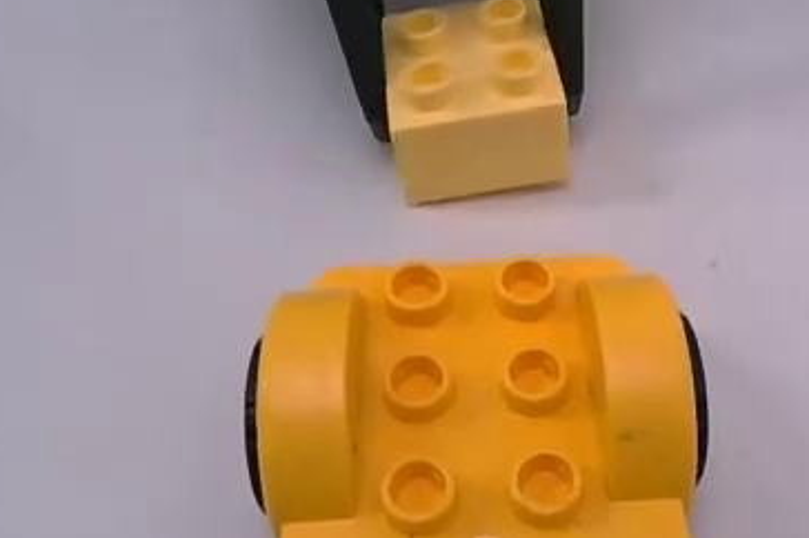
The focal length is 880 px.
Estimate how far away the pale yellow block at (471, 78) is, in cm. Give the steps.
Physical span: about 3.8 cm
Opposite edges: (461, 5), (488, 194)
Span in pixels = sqrt((488 - 461)^2 + (194 - 5)^2) = 191 px
Distance from the camera = focal length * physical span / span in pixels = 880 * 3.8 / 191 = 17.5 cm
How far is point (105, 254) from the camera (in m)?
0.167
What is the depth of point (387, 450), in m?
0.115
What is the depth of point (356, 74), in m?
0.161
